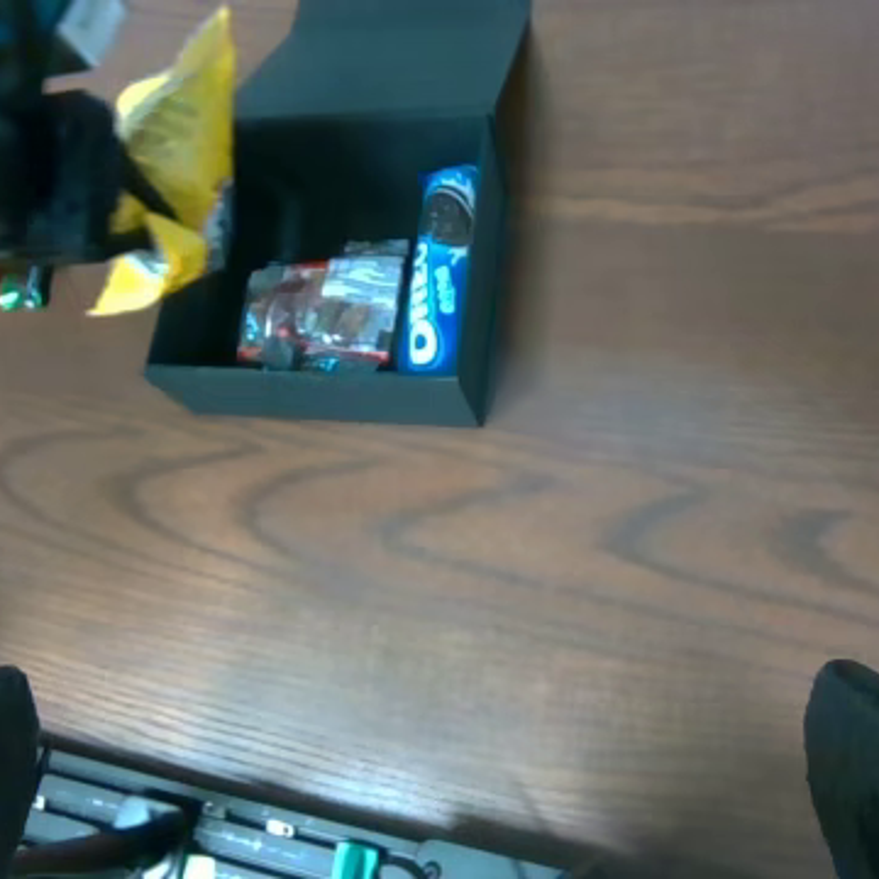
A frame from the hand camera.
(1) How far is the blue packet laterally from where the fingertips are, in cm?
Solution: 1.3 cm to the right.
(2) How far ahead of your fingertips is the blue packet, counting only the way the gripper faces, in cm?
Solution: 41.2 cm.
